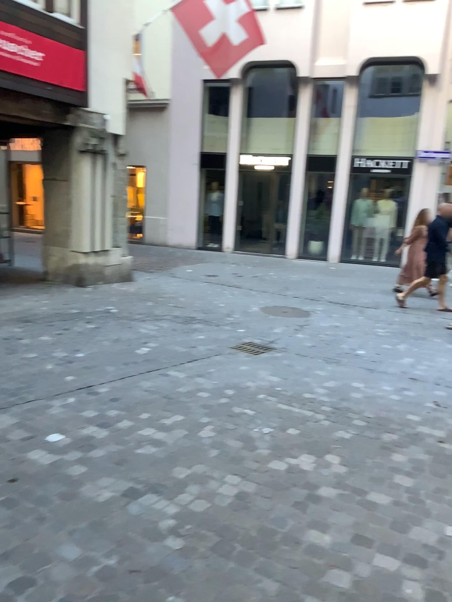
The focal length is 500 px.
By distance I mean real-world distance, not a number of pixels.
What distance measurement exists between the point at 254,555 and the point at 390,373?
3087mm

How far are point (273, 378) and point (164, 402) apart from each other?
111 centimetres

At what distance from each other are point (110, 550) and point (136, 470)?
0.63 m

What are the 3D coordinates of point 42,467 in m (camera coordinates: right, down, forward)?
(-0.91, 0.87, 2.49)

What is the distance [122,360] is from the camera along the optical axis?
14.5ft

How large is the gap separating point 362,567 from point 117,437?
4.97 ft

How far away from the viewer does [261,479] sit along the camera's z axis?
2549 millimetres

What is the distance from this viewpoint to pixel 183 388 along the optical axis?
3840 mm

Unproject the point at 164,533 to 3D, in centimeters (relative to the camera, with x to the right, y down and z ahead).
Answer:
(-25, 98, 205)

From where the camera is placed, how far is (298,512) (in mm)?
2279

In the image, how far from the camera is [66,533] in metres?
1.99

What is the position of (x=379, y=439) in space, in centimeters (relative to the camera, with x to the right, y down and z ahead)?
(99, 93, 320)

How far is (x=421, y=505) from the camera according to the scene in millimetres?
2434

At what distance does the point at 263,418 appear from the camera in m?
3.37

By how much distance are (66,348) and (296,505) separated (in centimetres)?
293

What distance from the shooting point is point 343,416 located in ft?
11.6

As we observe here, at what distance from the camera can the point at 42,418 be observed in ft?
10.1
